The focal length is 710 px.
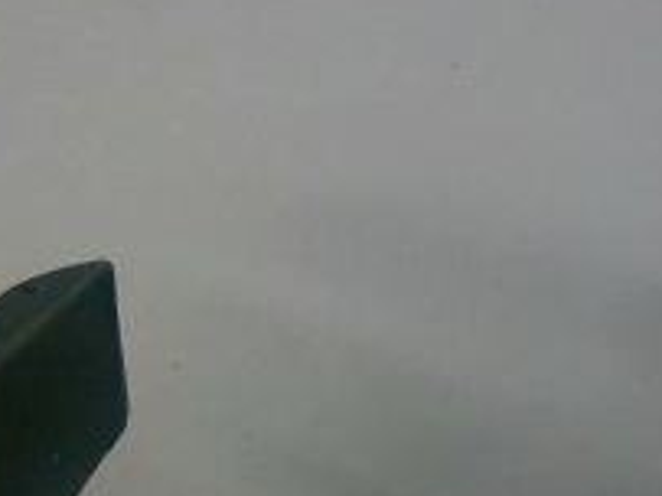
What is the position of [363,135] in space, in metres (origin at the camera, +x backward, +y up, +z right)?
(-0.171, 0.027, 0.008)

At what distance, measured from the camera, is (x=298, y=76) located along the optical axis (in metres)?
0.187

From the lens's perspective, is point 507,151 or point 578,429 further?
point 507,151

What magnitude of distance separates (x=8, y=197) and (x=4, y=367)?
127mm

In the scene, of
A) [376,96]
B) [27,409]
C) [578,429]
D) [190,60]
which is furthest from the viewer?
[190,60]

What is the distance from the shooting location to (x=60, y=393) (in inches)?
3.12

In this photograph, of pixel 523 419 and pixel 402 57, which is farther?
pixel 402 57

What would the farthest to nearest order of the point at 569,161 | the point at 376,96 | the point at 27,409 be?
the point at 376,96, the point at 569,161, the point at 27,409

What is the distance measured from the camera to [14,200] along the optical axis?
0.601 feet

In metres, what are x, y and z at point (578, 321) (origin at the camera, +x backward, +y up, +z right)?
(-0.134, -0.014, 0.048)

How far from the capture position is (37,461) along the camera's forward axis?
76 mm

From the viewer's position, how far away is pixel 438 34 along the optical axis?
0.608ft

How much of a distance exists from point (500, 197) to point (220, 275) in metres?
0.064

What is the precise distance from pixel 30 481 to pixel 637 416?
9.7 cm

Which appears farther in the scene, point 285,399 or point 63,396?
point 285,399

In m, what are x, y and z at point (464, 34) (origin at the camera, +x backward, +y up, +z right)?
(-0.183, 0.056, 0.035)

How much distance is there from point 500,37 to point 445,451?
0.355 ft

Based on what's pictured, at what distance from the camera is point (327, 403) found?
0.136 metres

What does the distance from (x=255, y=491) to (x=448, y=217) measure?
0.068 meters

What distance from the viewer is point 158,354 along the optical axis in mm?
150

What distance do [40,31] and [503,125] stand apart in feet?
0.477

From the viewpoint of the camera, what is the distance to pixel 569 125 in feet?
0.525

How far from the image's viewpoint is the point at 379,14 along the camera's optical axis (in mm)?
194
